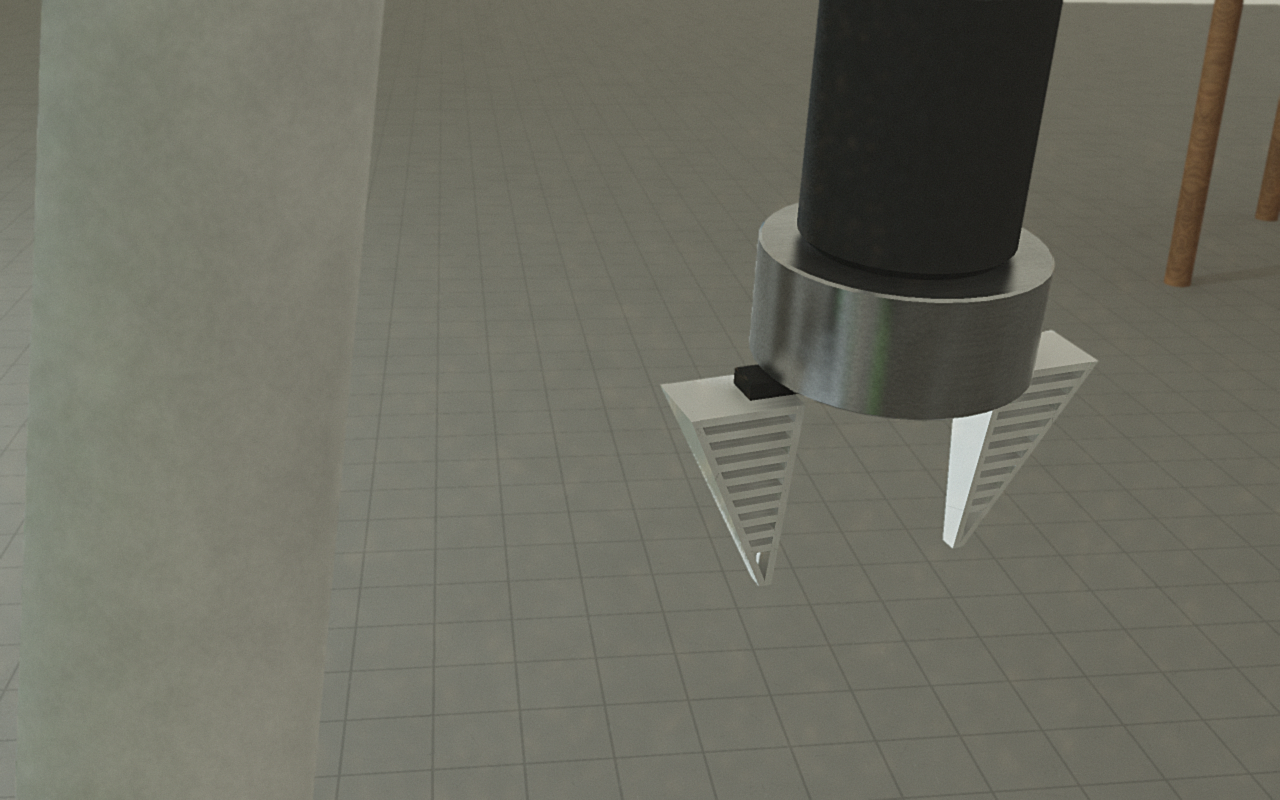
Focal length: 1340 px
<question>When you look at this picture and think about how far things are from the camera, which would you say is nearer, the spot at (986, 391) or the spot at (816, 407)?</question>
<answer>The spot at (986, 391).</answer>
<question>When you look at this picture and think about how far things are from the camera, which would you say is nearer, the spot at (41, 75) or the spot at (1246, 641)?</question>
<answer>The spot at (41, 75).</answer>
<question>Depth of the spot at (40, 397) from the viewer?</question>
<answer>183 mm.</answer>
<question>Estimate the camera's range to the spot at (87, 596).</question>
<answer>184 mm.</answer>
<question>Find the depth of the spot at (209, 113).</question>
<answer>169 mm.</answer>
